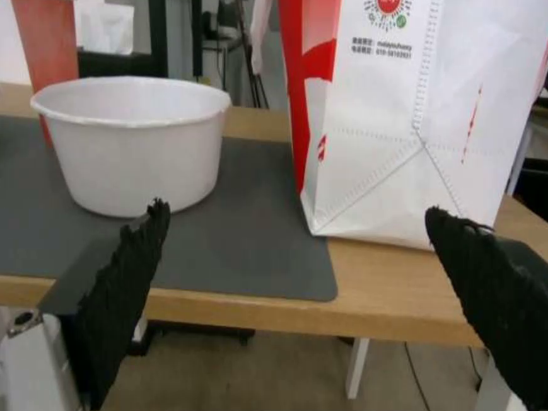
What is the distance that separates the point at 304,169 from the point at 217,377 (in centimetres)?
92.9

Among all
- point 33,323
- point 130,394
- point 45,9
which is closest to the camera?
point 33,323

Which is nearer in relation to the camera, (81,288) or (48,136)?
(81,288)

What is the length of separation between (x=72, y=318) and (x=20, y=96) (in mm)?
923

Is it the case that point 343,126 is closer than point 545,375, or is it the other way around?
point 545,375

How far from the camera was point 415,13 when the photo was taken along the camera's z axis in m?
0.30

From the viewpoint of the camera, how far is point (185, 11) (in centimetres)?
139.7

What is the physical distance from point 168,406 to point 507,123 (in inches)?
42.46

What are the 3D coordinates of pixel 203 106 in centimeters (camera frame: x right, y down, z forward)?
(-11.2, -11.8, 48.4)

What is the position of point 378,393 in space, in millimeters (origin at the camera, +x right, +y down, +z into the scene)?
(402, 547, 1172)

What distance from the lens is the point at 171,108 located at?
0.50 metres

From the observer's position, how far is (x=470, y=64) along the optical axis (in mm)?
307

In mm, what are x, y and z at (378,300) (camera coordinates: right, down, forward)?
(103, 71, 302)

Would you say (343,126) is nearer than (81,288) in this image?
No

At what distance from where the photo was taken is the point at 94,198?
34.4cm

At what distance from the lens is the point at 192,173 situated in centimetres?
36.6

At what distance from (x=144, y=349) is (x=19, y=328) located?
4.043 feet

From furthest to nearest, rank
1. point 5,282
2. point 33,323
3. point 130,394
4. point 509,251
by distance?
point 130,394, point 5,282, point 509,251, point 33,323

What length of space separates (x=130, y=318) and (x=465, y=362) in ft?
5.47

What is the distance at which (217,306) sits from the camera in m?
0.28

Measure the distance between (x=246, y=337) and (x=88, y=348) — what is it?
1.24 meters

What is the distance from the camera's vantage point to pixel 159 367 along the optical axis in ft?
3.62

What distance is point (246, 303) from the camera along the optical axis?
28.4cm
